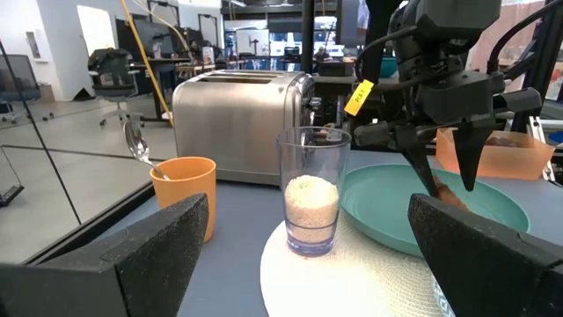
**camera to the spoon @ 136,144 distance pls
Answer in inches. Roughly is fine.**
14 inches, roughly.

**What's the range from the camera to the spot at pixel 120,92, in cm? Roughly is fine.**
It's about 431 centimetres away.

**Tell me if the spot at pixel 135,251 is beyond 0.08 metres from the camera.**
Nope.

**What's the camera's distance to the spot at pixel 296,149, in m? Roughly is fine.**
Maybe 0.31 metres.

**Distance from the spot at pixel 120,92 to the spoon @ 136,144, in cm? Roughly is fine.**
About 470 centimetres.

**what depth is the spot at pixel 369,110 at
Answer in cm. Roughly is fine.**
I'd estimate 70 centimetres.

